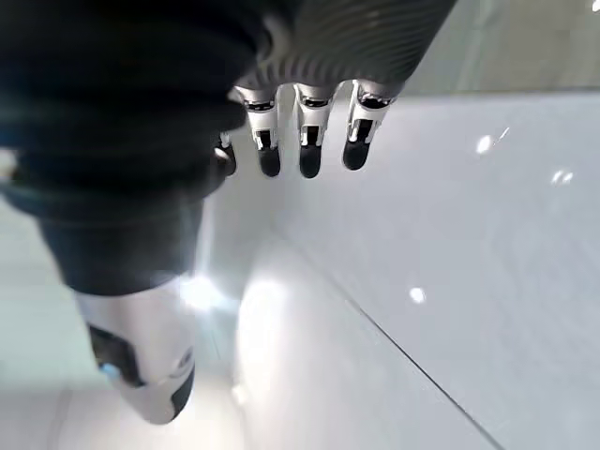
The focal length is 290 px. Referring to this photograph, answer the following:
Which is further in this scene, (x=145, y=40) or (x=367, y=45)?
(x=367, y=45)

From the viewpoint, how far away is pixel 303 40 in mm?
55

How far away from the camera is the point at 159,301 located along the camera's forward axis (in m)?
0.063

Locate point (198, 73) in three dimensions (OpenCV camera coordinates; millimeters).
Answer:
(-13, -24, 42)

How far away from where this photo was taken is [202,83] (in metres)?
0.044

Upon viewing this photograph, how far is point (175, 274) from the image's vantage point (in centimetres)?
6.2

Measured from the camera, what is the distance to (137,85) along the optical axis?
39 millimetres

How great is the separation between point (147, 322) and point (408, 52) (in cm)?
8.0

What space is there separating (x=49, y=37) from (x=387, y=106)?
0.350 ft

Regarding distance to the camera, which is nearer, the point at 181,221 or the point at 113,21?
the point at 113,21

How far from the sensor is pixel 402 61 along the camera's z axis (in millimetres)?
64

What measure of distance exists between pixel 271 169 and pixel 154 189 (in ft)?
0.352

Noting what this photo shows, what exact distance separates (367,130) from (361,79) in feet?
0.243

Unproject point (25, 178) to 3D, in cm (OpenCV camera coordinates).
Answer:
(-3.9, -0.9, 4.4)

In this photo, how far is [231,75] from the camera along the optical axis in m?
0.046

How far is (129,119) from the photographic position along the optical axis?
4.1cm

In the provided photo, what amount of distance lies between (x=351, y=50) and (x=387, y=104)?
0.195 feet

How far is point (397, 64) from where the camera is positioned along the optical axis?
64mm

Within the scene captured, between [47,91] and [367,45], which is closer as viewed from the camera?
[47,91]

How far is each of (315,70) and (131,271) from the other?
0.179 feet

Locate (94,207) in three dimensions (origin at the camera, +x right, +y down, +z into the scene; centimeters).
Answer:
(-3.0, -0.5, 4.6)
